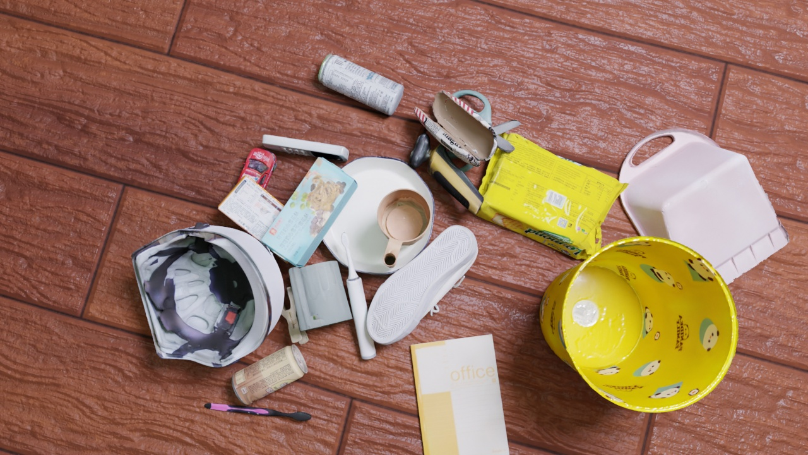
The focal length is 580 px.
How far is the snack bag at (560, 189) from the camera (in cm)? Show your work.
Opposite edges: (485, 169), (603, 220)
Actual span ≈ 22.2 cm
Span in the image = √((603 − 485)² + (220 − 169)²) = 129 px
Distance = focal length × actual span / span in the image = 580 × 22.2 / 129 = 99.8 cm
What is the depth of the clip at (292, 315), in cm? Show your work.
Opposite edges: (286, 288), (305, 343)
Actual span ≈ 9.9 cm
Span in the image = √((305 − 286)² + (343 − 288)²) = 58 px
Distance = focal length × actual span / span in the image = 580 × 9.9 / 58 = 99.0 cm
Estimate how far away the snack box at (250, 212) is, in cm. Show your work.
Opposite edges: (230, 190), (272, 223)
Actual span ≈ 9.1 cm
Span in the image = √((272 − 230)² + (223 − 190)²) = 53 px
Distance = focal length × actual span / span in the image = 580 × 9.1 / 53 = 99.6 cm
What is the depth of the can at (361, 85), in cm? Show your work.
Opposite edges: (320, 66), (400, 102)
Actual span ≈ 15.6 cm
Span in the image = √((400 − 320)² + (102 − 66)²) = 88 px
Distance = focal length × actual span / span in the image = 580 × 15.6 / 88 = 102.8 cm
